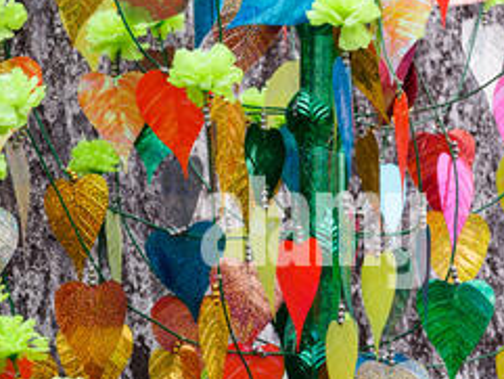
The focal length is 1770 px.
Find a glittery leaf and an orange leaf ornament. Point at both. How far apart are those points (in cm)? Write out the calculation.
Glittery leaf: pixel (231, 151), depth ≈ 124.0 cm
Orange leaf ornament: pixel (170, 114), depth ≈ 125.5 cm
Offset in the image plane ≈ 5.2 cm
Depth offset = 125.5 - 124.0 = 1.5 cm
Distance = √(offset in the image plane² + depth offset²) = √(5.2² + 1.5²) = 5.4 cm
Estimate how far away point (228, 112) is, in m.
1.234
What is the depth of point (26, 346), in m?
1.209
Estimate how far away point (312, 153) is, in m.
1.297
